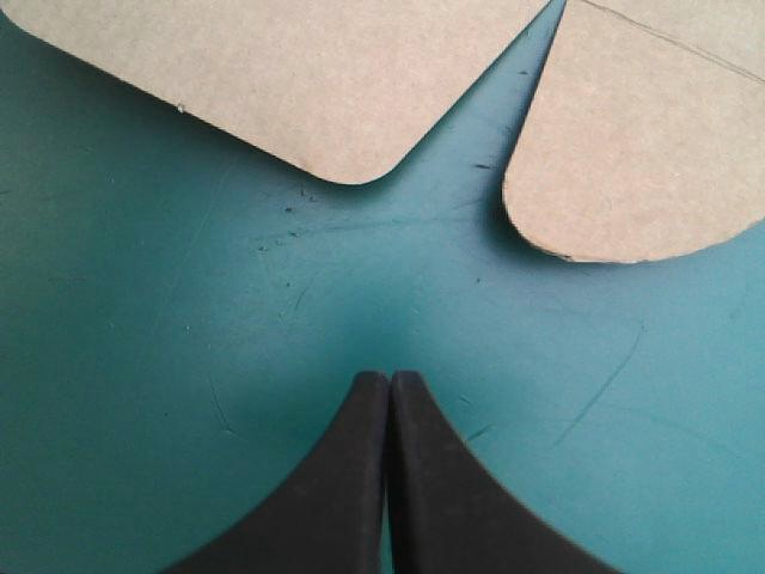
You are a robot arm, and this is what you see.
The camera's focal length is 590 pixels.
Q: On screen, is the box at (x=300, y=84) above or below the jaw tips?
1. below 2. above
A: 2.
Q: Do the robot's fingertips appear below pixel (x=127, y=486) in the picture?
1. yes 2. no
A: 2.
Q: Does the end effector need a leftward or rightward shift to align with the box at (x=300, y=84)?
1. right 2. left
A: 2.
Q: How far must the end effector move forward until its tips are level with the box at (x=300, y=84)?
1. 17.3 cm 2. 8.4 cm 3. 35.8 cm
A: 2.
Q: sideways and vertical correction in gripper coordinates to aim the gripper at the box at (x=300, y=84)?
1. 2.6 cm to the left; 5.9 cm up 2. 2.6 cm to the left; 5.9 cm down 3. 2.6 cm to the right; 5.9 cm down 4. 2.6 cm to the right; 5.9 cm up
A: 1.
